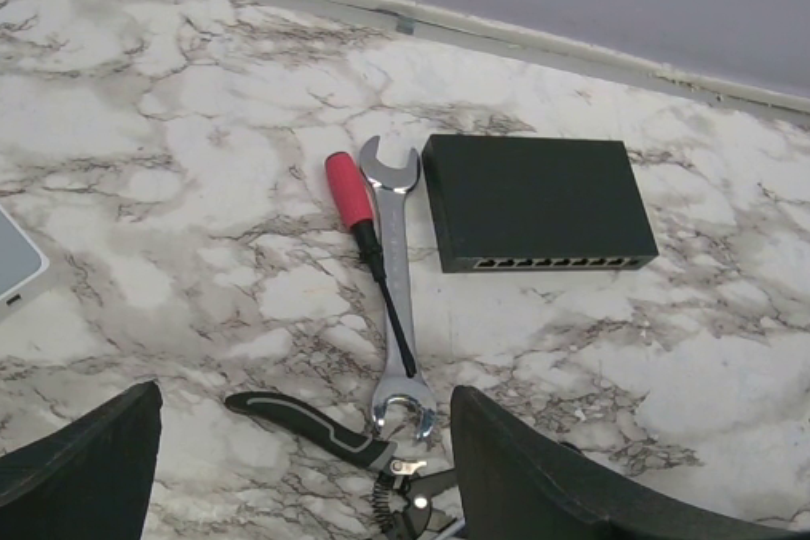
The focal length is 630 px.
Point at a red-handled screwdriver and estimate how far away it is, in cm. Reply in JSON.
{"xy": [347, 181], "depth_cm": 43.2}
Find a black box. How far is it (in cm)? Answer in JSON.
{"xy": [516, 202], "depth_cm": 44.0}
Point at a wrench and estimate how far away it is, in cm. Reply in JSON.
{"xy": [397, 389], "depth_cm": 39.0}
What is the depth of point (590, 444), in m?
0.407
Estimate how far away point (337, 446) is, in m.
0.367
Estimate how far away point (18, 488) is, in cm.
8.6
